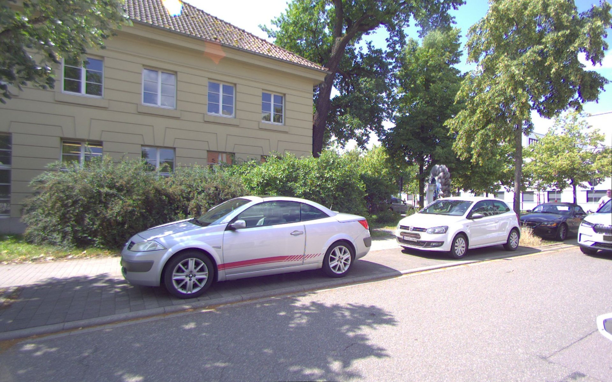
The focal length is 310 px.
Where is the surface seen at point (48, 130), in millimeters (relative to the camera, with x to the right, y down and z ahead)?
(-9229, -2155, 11135)

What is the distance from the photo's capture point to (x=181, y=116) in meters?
13.5

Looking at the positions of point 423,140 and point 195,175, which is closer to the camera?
point 195,175

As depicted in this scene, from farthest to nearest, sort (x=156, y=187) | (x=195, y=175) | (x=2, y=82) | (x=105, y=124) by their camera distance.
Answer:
(x=105, y=124) → (x=195, y=175) → (x=156, y=187) → (x=2, y=82)

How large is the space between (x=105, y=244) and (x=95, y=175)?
1880mm

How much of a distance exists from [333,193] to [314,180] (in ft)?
2.58

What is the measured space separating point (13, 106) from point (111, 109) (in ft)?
9.32

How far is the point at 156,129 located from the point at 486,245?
1277 cm

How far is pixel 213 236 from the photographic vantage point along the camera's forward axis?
4502mm

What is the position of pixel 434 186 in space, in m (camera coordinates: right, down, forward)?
(6.98, -0.36, 17.35)

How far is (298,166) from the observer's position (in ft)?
35.4

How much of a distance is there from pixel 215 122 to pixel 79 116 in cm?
501

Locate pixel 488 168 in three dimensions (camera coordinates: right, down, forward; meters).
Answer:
(10.95, -1.42, 19.06)

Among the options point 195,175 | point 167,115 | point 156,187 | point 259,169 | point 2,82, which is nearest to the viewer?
point 2,82

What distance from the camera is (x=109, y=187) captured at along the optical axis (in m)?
7.91

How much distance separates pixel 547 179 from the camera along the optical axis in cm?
2688

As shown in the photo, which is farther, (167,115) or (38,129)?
(167,115)

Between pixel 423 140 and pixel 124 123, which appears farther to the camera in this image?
pixel 423 140

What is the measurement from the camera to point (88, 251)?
23.2ft

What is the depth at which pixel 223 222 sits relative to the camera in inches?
183

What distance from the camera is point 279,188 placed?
34.1 feet

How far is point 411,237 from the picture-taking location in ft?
24.8

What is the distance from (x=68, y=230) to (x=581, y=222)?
1302 cm
